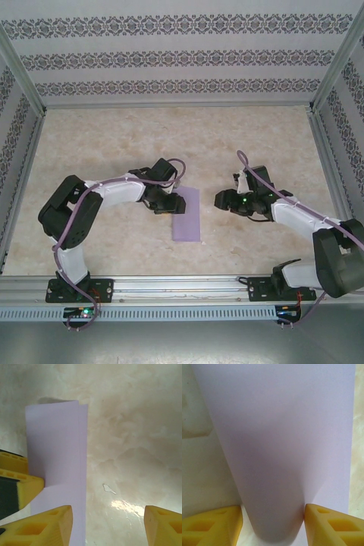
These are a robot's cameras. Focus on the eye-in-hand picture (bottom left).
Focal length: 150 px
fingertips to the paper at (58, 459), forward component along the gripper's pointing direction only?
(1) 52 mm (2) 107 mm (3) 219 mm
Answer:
(2) 107 mm
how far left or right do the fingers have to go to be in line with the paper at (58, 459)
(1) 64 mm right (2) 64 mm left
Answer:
(2) 64 mm left
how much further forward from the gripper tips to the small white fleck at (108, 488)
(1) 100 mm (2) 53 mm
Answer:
(2) 53 mm
